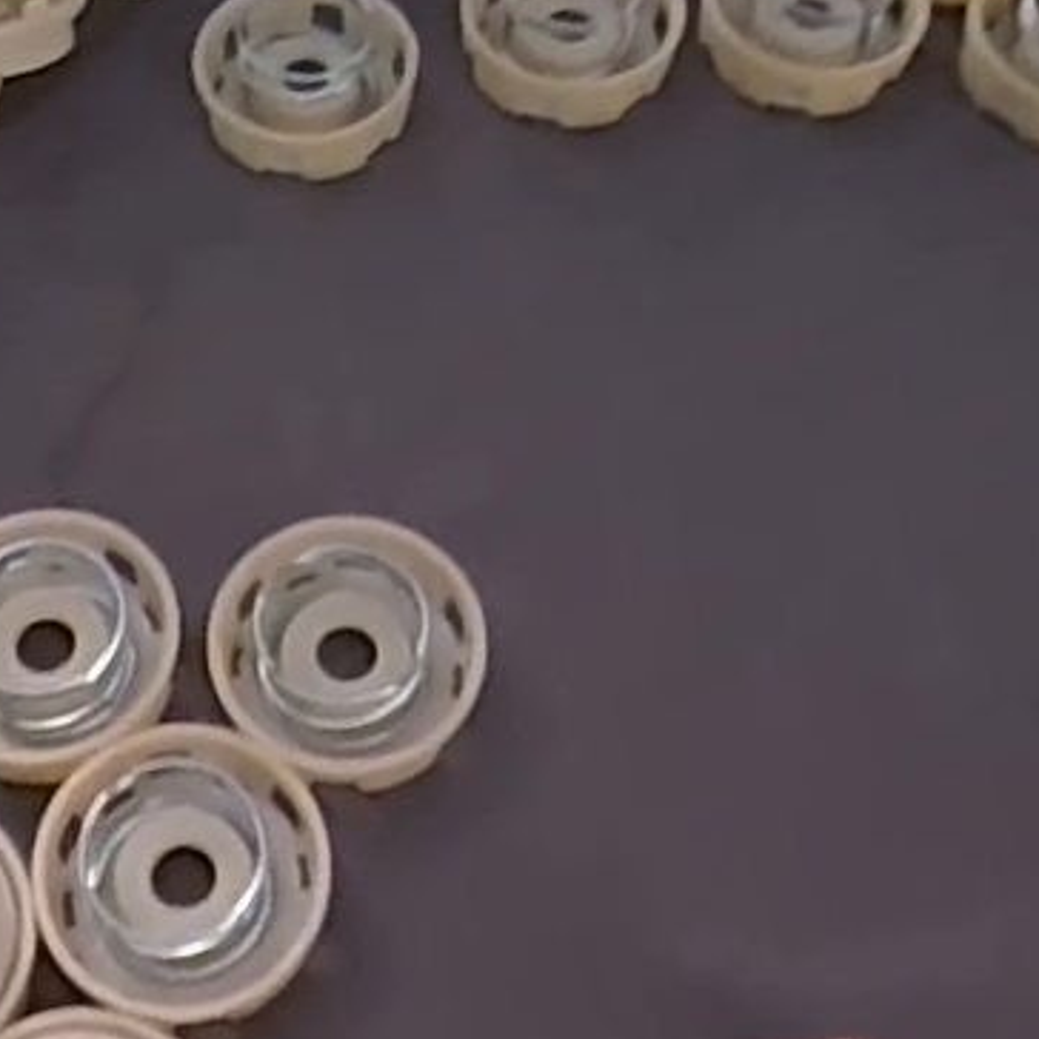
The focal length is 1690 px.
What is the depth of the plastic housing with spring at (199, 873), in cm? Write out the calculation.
Edge pixels: (180, 722), (180, 1026)
Actual span ≈ 6.8 cm
Span in the image = 1026 − 722 = 304 px
Depth = focal length × actual span ÷ span in the image = 1690 × 6.8 ÷ 304 = 37.8 cm
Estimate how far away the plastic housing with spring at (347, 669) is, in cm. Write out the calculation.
Edge pixels: (205, 649), (489, 649)
Actual span ≈ 6.7 cm
Span in the image = 489 − 205 = 284 px
Depth = focal length × actual span ÷ span in the image = 1690 × 6.7 ÷ 284 = 39.9 cm
